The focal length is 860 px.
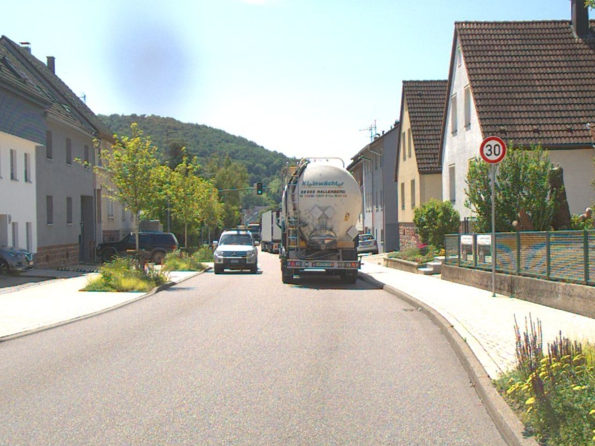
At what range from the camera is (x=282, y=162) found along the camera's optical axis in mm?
26288

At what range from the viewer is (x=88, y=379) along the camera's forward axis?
917 centimetres

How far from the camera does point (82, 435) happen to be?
664 centimetres

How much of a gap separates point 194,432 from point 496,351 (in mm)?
5073

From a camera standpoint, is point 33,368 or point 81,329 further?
point 81,329

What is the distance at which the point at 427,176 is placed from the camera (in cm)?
4507

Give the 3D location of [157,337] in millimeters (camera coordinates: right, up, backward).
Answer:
(-2123, -1649, -13069)

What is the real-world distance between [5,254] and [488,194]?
17.0 meters

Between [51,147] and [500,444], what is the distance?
36.5 m

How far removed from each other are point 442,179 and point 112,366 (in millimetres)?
36440

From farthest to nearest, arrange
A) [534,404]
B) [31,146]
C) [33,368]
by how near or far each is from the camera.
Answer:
1. [31,146]
2. [33,368]
3. [534,404]

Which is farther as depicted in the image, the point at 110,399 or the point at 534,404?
the point at 110,399

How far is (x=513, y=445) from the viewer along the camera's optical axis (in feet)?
21.0

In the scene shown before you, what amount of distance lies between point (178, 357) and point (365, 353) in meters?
2.47

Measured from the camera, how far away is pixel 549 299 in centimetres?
1653

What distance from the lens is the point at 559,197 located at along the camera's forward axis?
85.4 feet

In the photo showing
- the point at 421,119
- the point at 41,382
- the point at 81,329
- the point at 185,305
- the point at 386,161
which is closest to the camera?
the point at 41,382

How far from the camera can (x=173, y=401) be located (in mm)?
7907

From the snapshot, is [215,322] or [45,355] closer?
[45,355]

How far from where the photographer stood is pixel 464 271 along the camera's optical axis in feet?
78.5

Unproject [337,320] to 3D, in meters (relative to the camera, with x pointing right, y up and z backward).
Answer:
(0.75, -1.71, -15.86)

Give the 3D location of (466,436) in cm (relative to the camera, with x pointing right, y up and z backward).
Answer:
(136, -163, -686)

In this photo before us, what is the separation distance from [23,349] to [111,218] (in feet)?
145
